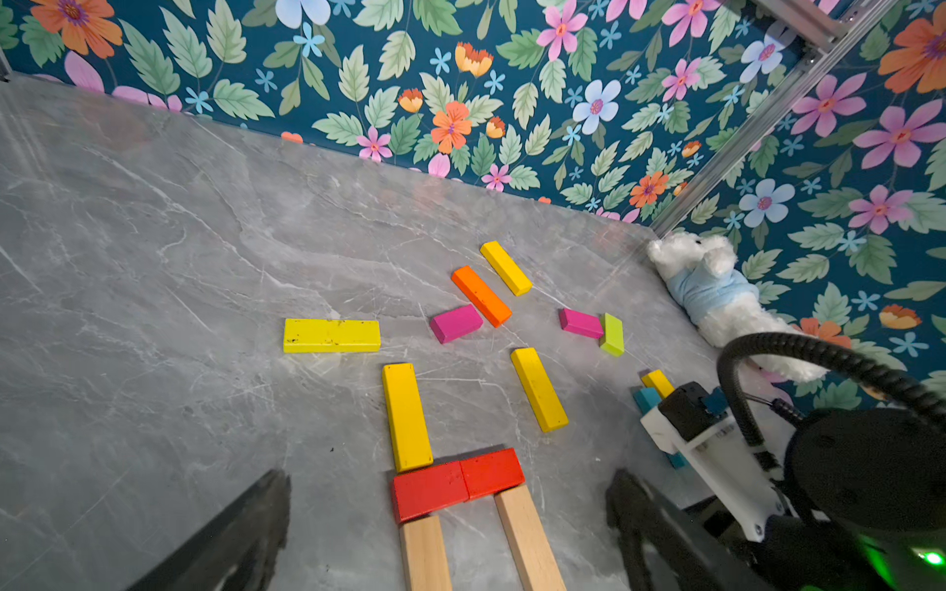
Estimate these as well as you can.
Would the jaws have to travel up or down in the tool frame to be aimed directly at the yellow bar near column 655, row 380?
You'd move down.
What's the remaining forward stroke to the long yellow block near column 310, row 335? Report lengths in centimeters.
Around 20.3 cm forward.
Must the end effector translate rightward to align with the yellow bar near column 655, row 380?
yes
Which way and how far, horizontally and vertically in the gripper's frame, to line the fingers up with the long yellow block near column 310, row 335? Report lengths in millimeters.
Go 139 mm left and 85 mm down.
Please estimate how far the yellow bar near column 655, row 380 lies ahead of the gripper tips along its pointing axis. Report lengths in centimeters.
29.2 cm more.
